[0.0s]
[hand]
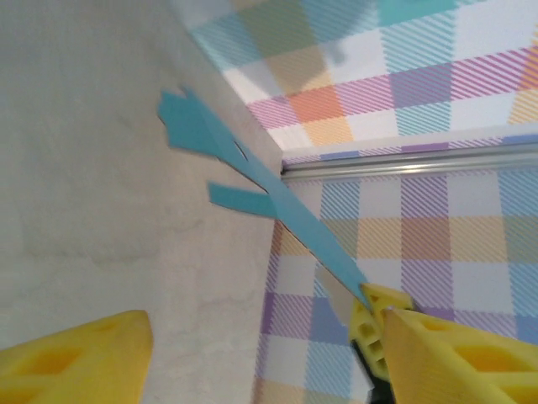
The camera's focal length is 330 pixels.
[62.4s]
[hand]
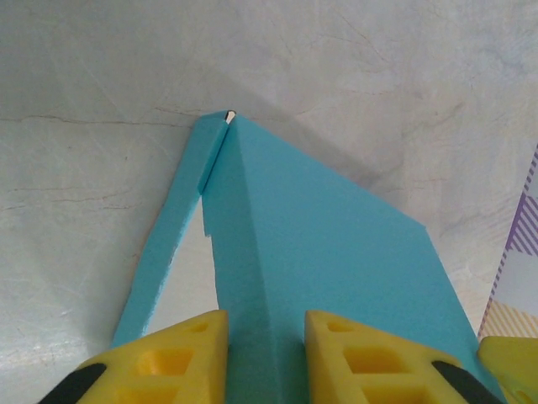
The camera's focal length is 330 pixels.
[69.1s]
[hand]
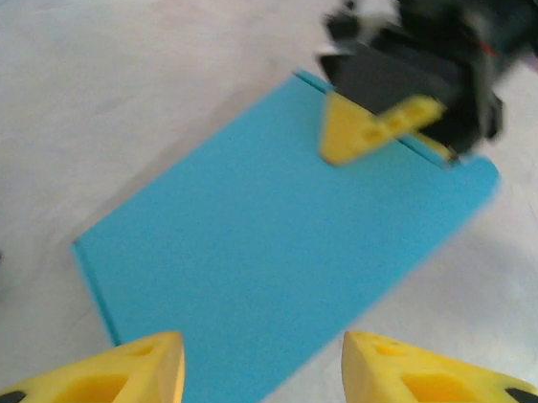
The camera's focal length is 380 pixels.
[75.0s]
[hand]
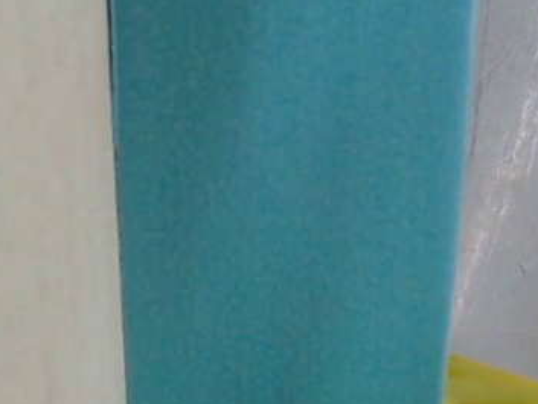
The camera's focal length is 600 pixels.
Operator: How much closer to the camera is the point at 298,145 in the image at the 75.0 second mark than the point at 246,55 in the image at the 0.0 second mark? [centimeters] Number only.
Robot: 44.9
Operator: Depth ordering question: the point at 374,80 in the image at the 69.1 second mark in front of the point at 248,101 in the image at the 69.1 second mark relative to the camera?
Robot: yes
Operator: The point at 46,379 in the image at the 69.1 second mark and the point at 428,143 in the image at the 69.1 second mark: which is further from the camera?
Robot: point at 428,143 in the image at the 69.1 second mark
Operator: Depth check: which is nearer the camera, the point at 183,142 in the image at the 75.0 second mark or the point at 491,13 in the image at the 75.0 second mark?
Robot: point at 183,142 in the image at the 75.0 second mark
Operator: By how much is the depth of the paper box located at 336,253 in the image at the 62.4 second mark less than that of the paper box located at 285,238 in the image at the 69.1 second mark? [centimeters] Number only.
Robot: 7.3
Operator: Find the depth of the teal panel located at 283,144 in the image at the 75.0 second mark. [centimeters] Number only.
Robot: 5.7
